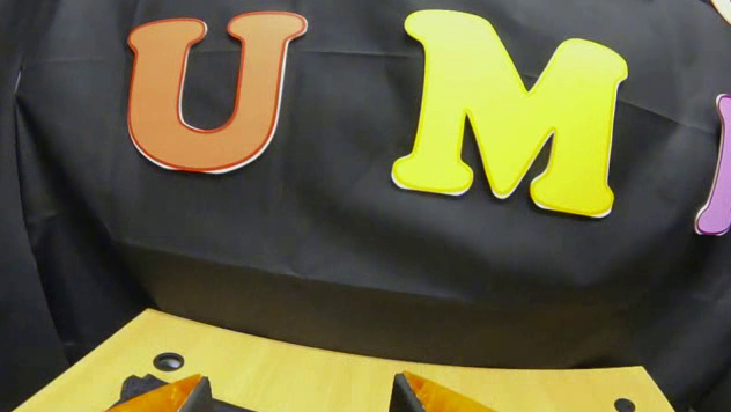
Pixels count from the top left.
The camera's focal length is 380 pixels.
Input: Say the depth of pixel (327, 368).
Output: 612 mm
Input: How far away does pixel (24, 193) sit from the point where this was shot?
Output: 557 mm
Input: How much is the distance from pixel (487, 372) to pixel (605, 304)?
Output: 271 mm
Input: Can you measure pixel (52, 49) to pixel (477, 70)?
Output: 825 mm
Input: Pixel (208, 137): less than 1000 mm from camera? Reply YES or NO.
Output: YES
